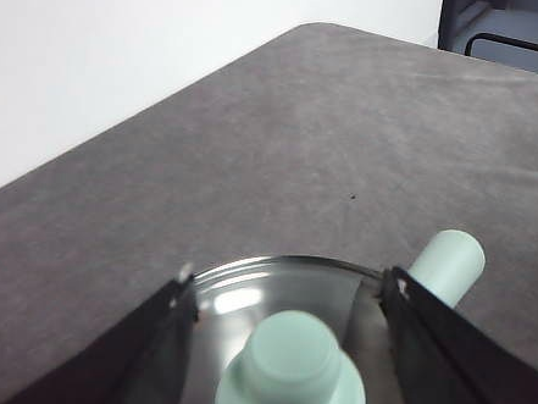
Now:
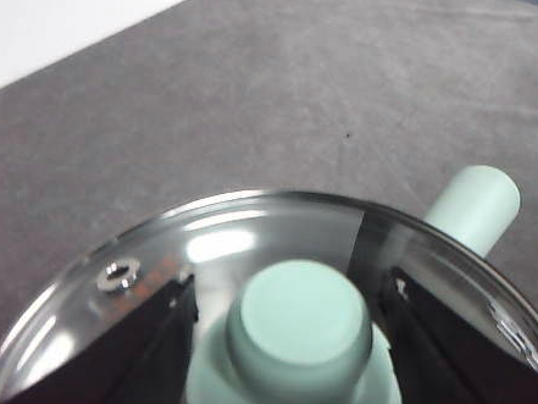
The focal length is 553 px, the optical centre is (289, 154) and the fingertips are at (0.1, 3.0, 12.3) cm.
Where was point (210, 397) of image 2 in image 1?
out of view
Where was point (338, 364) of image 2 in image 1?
[319, 381]
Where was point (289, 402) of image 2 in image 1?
out of view
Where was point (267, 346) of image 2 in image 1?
[269, 369]
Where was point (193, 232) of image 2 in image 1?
[219, 290]
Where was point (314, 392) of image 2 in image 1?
[301, 400]
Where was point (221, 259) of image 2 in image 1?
[241, 314]
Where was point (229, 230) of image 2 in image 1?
[247, 287]
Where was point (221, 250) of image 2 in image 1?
[241, 307]
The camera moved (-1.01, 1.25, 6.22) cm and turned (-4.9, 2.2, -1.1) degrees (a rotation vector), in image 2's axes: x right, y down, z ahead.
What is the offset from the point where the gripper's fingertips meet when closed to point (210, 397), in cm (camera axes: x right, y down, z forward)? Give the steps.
In image 1: out of view, so can't triangulate
Estimated depth ≈ 12.1 cm
Right of the camera = (x - centre x) * depth / focal length = (210 - 289) * 12.1 / 553 = -1.7 cm
Down from the camera = (y - centre y) * depth / focal length = (397 - 154) * 12.1 / 553 = 5.3 cm
Offset = (right, down, depth) - fingertips = (-1.7, 5.3, 12.1) - (0.1, 3.0, 12.3) = (-1.8, 2.3, -0.2) cm
Would closing now pinch that exact spot? no
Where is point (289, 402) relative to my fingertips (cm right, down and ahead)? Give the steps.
In image 1: out of view, so can't triangulate
Estimated depth ≈ 11.0 cm
Right of the camera = (x - centre x) * depth / focal length = (289 - 289) * 11.0 / 553 = 0.0 cm
Down from the camera = (y - centre y) * depth / focal length = (402 - 154) * 11.0 / 553 = 4.9 cm
Offset = (right, down, depth) - fingertips = (0.0, 4.9, 11.0) - (0.1, 3.0, 12.3) = (-0.1, 1.9, -1.3) cm
Would closing now pinch that exact spot? maybe
